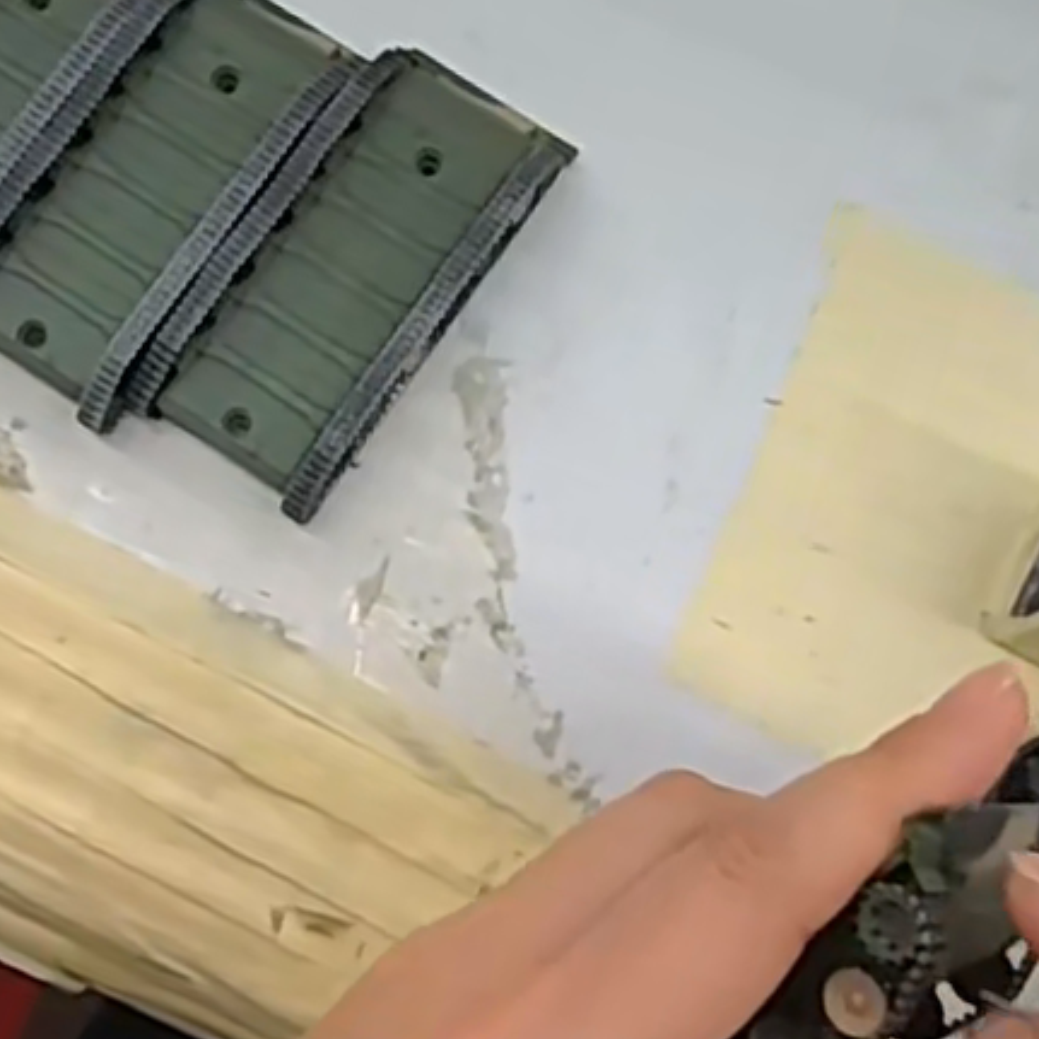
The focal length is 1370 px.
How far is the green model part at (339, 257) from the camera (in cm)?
27.7
